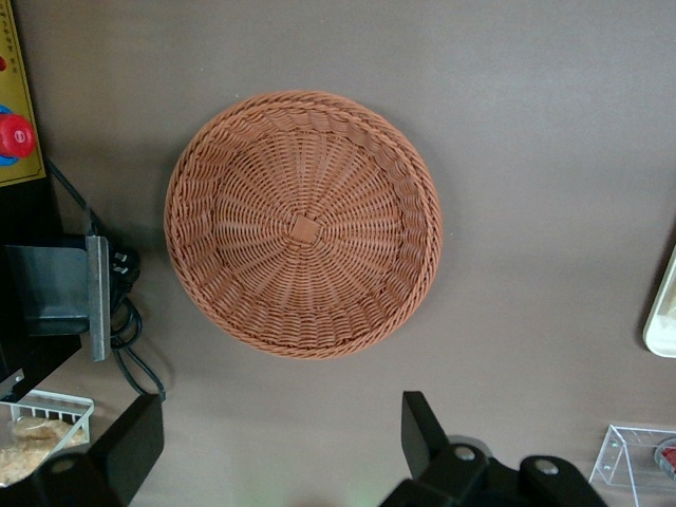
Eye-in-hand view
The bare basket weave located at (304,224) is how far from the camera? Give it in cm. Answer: approximately 46.5 centimeters
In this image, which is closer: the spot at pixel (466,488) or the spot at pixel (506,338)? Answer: the spot at pixel (466,488)
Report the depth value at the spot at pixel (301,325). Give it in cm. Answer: approximately 49.9 centimeters
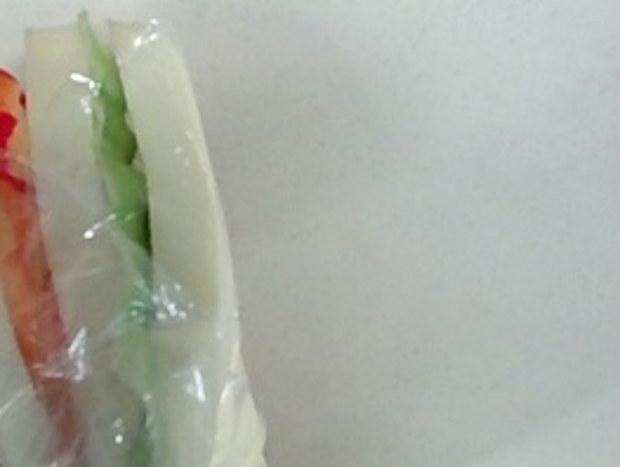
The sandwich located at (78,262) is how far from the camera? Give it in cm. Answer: approximately 14.5 centimeters
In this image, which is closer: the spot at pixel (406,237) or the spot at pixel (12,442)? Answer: the spot at pixel (12,442)
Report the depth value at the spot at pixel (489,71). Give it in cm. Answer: approximately 21.4 centimeters
